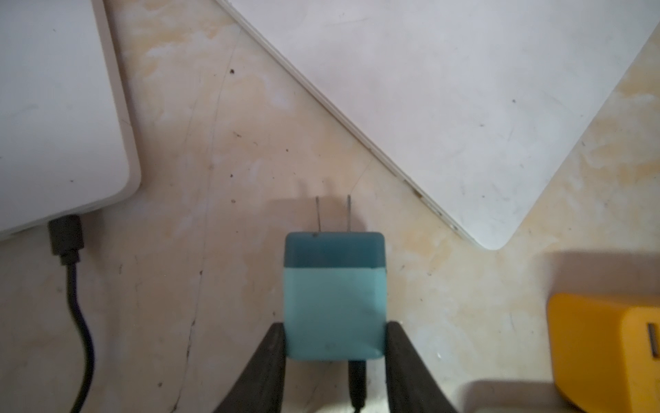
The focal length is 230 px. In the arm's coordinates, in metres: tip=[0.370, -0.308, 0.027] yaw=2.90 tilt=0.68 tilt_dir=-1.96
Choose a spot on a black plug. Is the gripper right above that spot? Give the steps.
Black plug: at (66, 234)
Going straight down, the gripper lands at: (332, 335)
Error right in the image ≈ -0.115 m
Error up in the image ≈ 0.039 m
Image right, in the arm's axes = (cos(yaw), sin(yaw)) = (cos(2.90), sin(2.90)) = (-0.971, 0.239)
Image up, in the arm's axes = (-sin(yaw), cos(yaw)) = (-0.239, -0.971)
Move = error right * image right + error up * image up = -0.115 * (-0.971, 0.239) + 0.039 * (-0.239, -0.971) = (0.102, -0.065) m
Goal = tip + move = (0.370, -0.308) + (0.102, -0.065) = (0.472, -0.373) m
Distance to move = sqrt(0.102^2 + (-0.065)^2) = 0.121 m
Lined up (within 0.02 m)? 0.121 >= 0.02, so no
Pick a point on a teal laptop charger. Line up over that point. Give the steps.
Teal laptop charger: at (334, 297)
Going straight down, the gripper lands at: (332, 335)
Error right in the image ≈ 0.000 m
Error up in the image ≈ 0.016 m
Image right, in the arm's axes = (cos(yaw), sin(yaw)) = (cos(2.90), sin(2.90)) = (-0.971, 0.239)
Image up, in the arm's axes = (-sin(yaw), cos(yaw)) = (-0.239, -0.971)
Move = error right * image right + error up * image up = 0.000 * (-0.971, 0.239) + 0.016 * (-0.239, -0.971) = (-0.004, -0.016) m
Goal = tip + move = (0.370, -0.308) + (-0.004, -0.016) = (0.366, -0.324) m
Distance to move = sqrt((-0.004)^2 + (-0.016)^2) = 0.016 m
Already lined up (within 0.02 m)? 0.016 < 0.02, so yes
